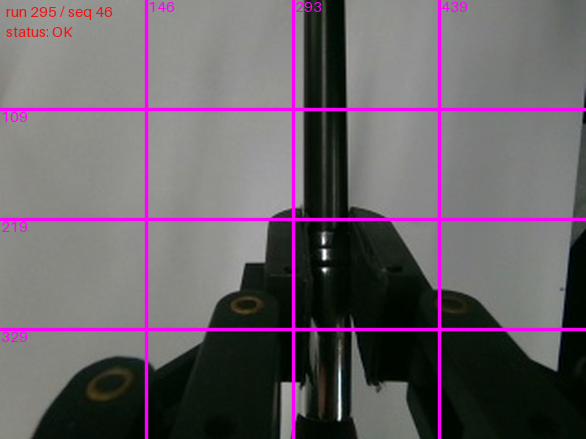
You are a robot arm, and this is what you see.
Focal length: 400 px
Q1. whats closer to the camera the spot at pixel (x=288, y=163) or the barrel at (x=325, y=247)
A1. the barrel at (x=325, y=247)

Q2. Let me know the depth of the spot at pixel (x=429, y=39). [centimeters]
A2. ~21.1 cm

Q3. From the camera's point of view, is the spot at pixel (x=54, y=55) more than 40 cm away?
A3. no

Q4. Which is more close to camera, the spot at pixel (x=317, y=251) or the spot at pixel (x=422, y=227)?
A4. the spot at pixel (x=317, y=251)

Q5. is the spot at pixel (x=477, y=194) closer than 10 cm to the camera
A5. no

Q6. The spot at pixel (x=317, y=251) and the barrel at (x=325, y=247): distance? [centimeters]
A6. ~0.2 cm

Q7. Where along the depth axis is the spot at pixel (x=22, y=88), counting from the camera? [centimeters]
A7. ~20.3 cm

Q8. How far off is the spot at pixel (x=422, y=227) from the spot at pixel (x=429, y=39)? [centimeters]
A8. ~10.3 cm

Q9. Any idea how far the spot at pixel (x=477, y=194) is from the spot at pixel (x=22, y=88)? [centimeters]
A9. ~23.6 cm

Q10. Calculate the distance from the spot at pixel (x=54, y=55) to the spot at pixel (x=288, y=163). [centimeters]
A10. ~13.9 cm

